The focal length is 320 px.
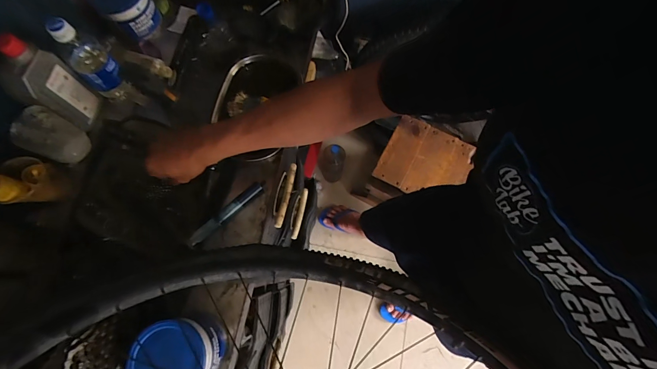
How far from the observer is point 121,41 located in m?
0.640

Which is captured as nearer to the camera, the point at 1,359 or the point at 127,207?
the point at 1,359

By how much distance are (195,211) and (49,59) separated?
1.044 ft

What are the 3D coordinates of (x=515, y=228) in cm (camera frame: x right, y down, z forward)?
(16.4, 3.8, 28.5)

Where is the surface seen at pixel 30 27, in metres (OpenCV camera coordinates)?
(-0.473, -0.250, 0.500)

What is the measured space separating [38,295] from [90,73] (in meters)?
0.374

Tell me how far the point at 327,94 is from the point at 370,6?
0.886 m

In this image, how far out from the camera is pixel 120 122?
0.615 meters

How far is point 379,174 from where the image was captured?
1053 millimetres

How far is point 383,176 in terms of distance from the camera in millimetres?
1051

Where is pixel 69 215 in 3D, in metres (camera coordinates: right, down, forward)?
(-0.440, 0.052, 0.541)

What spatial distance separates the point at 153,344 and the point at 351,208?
41.19 inches

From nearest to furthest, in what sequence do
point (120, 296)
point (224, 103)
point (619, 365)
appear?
point (619, 365) → point (120, 296) → point (224, 103)

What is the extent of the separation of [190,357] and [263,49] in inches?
20.89

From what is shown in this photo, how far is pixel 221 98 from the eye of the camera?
0.613 meters

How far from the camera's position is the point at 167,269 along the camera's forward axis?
439 mm

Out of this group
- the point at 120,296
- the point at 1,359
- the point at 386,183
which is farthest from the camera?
the point at 386,183

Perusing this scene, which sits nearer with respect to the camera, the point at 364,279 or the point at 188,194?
the point at 364,279

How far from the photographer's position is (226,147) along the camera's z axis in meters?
0.463

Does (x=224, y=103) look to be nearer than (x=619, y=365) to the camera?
No

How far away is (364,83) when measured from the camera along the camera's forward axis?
39.3cm

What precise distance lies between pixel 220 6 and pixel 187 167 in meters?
0.382

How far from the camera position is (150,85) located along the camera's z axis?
0.521 meters
